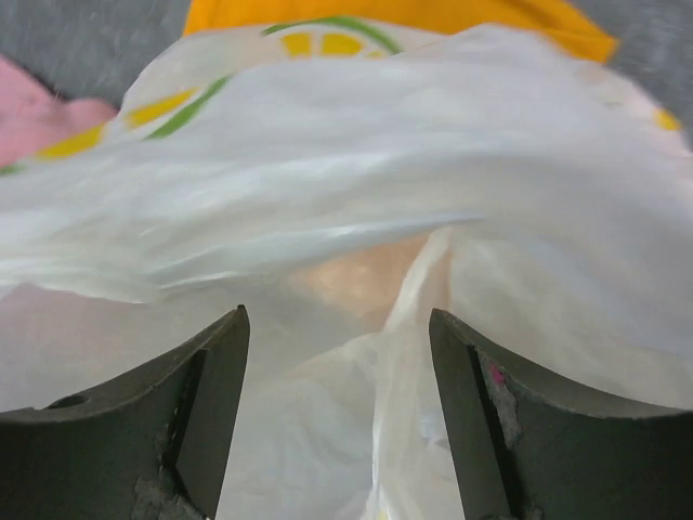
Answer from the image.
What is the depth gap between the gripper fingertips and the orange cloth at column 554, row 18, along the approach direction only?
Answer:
Estimated 18.7 cm.
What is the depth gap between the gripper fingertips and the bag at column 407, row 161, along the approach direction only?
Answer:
Estimated 5.8 cm.
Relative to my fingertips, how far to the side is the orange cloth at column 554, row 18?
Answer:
From here, 12.7 cm right.
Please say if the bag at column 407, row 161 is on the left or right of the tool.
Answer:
Easy: right.
